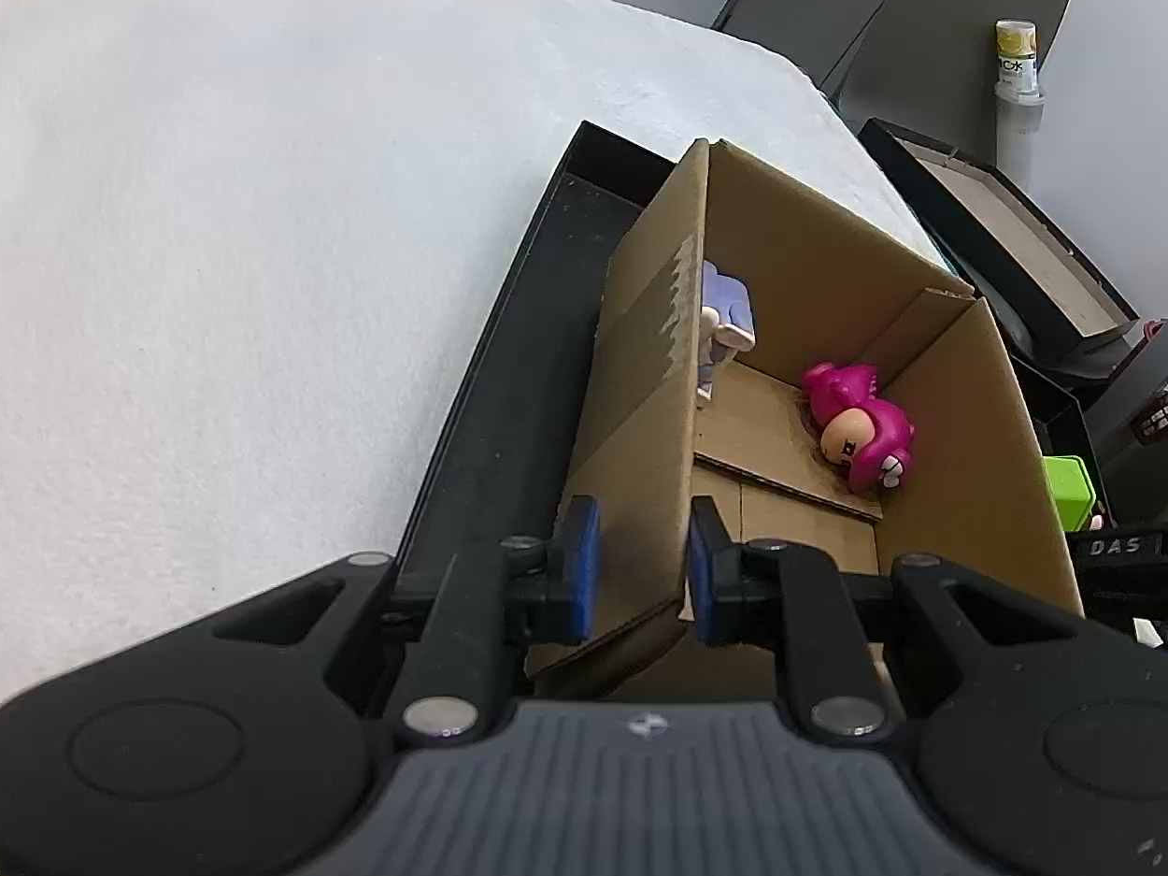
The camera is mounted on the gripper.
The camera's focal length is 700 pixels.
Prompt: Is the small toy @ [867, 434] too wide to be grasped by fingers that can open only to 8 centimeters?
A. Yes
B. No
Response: B

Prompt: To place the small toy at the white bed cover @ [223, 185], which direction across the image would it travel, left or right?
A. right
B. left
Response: B

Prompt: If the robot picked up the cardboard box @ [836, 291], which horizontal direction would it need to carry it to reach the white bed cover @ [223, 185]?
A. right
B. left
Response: B

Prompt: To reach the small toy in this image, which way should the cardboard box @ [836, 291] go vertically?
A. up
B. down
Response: B

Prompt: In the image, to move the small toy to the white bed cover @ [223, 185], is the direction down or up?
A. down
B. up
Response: B

